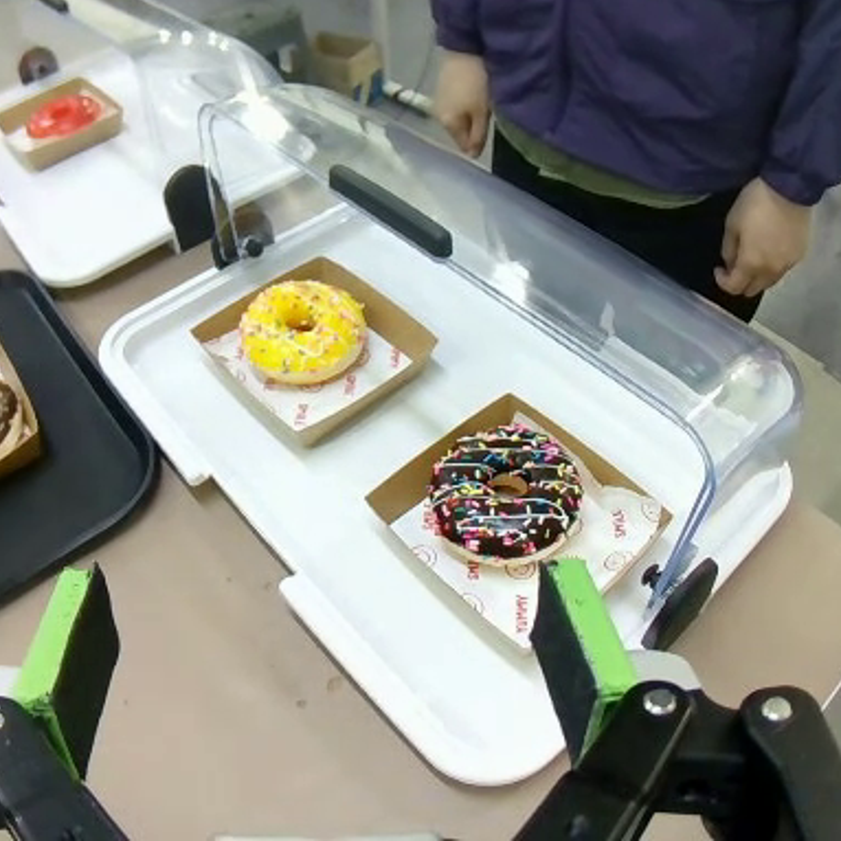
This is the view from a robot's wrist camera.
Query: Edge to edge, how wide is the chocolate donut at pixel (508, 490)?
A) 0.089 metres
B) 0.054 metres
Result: A) 0.089 metres
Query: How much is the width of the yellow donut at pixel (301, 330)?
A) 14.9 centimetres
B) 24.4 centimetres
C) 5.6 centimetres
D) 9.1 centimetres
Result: D) 9.1 centimetres
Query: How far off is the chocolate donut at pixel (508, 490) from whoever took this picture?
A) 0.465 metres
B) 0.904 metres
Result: A) 0.465 metres
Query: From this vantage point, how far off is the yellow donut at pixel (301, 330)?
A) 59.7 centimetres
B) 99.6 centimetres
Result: A) 59.7 centimetres
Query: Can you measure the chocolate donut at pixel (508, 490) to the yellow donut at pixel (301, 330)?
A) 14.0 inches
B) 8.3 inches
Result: B) 8.3 inches
